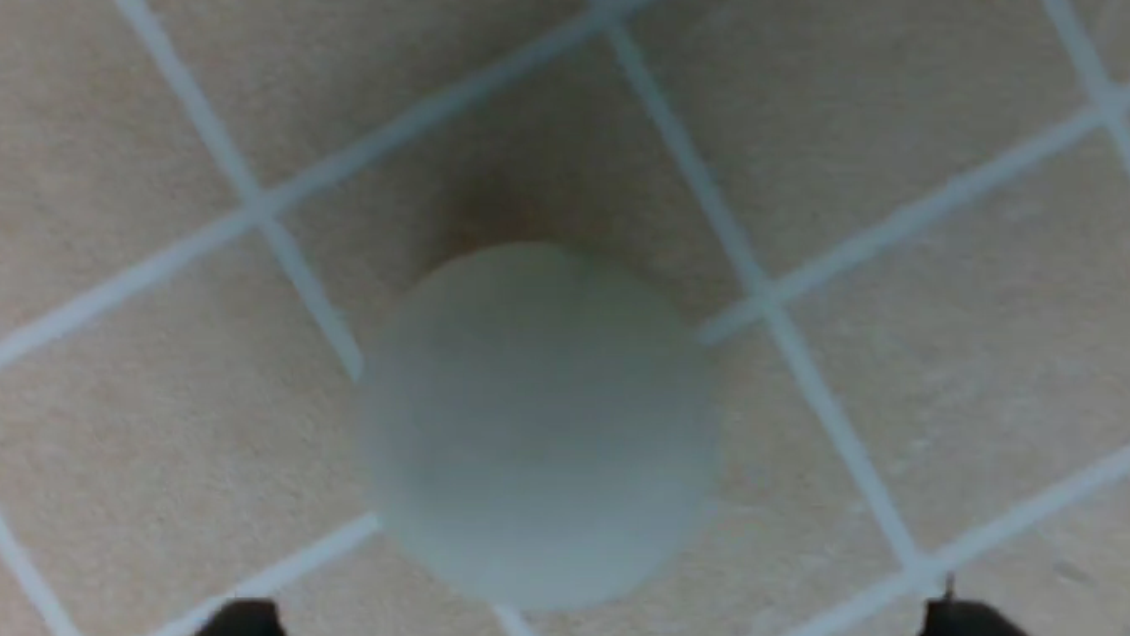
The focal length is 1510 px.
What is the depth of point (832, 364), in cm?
18.6
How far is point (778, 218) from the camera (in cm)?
18.3
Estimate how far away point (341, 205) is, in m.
0.18
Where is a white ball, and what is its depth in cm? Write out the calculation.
Position in the image: (537, 380)
Endpoints: (539, 244), (539, 608)
Size in pixels = 608 − 244 = 364 px
True size ≈ 4.0 cm
Depth = focal length × true size ÷ size in pixels = 1510 × 4.0 ÷ 364 = 16.6 cm
